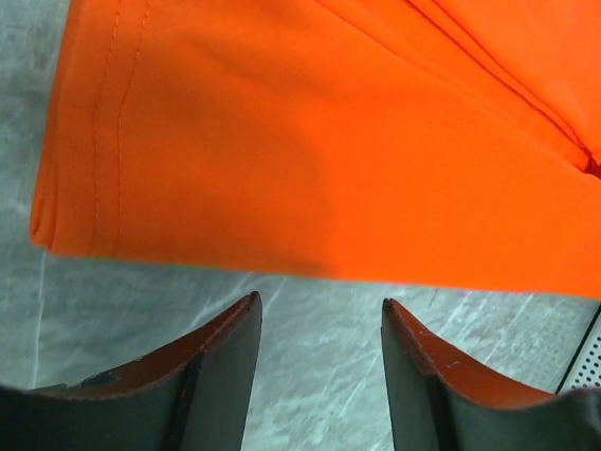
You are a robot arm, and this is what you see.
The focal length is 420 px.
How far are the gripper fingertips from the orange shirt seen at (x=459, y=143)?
Something like 12.8 cm.

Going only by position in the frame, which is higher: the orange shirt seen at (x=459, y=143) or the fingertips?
In the frame, the orange shirt seen at (x=459, y=143) appears higher than the fingertips.

